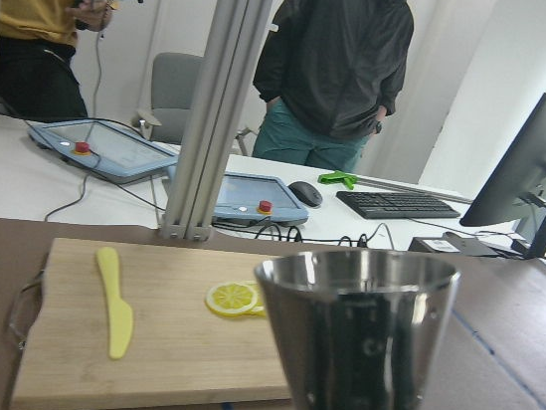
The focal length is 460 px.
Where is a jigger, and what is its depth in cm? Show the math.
Position in the image: (358, 339)
Edges: (273, 335), (442, 335)
Apparent span = 442 - 273 = 169 px
True span ≈ 7.8 cm
Depth = focal length * true span / apparent span = 460 * 7.8 / 169 = 21.2 cm
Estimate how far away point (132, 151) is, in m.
1.097
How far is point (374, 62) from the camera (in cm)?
161.5
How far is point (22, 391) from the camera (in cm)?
35.1
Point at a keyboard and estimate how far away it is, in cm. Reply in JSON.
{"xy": [376, 205], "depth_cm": 132.5}
